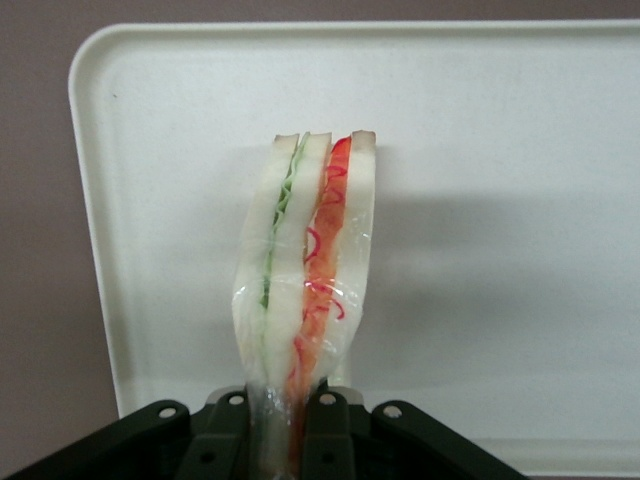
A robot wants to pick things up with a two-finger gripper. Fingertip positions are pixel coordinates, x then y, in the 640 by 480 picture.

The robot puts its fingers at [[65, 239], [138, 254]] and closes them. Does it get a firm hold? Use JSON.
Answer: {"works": true}

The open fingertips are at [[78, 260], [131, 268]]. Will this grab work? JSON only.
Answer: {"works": true}

